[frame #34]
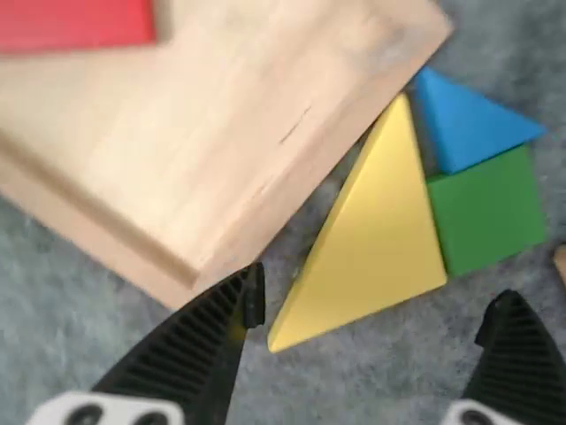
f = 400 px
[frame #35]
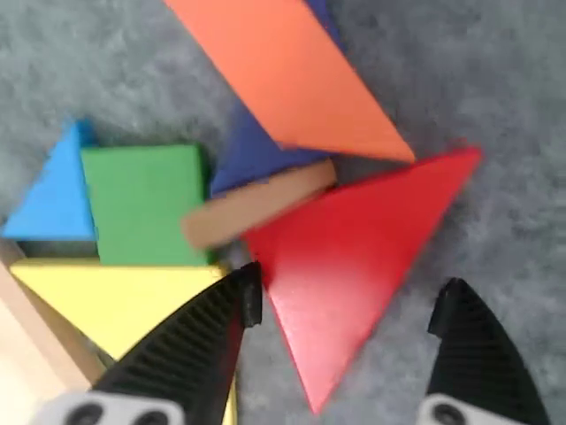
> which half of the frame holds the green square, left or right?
left
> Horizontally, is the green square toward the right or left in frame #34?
right
